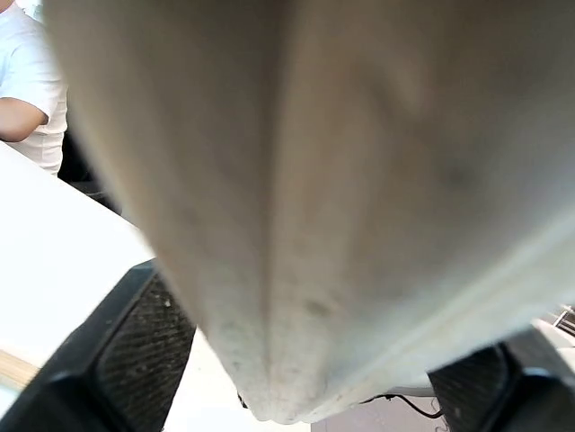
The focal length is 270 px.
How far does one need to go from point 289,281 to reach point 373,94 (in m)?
0.049

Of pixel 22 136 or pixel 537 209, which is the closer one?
pixel 537 209

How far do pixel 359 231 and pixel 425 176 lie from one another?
0.019 meters

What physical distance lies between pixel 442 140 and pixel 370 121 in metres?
0.017

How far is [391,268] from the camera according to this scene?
0.059 m

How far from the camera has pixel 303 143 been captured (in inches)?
2.58

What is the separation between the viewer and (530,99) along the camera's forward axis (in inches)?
2.51

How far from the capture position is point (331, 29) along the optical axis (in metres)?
0.067

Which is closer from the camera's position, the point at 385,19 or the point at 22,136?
the point at 385,19

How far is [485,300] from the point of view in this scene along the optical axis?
5.2 cm

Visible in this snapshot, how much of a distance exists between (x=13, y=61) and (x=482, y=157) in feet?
3.775

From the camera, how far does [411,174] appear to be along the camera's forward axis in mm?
62

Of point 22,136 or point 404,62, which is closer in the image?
point 404,62

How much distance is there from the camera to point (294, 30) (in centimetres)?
7.0

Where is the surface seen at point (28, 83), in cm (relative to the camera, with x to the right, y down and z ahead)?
(-73.6, -41.3, 73.5)

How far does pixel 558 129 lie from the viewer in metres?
0.063

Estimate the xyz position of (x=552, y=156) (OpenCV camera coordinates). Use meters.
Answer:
(0.059, -0.018, 0.062)

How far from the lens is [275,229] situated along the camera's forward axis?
0.207ft

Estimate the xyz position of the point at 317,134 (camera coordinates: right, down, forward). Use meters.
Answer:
(0.005, -0.024, 0.065)
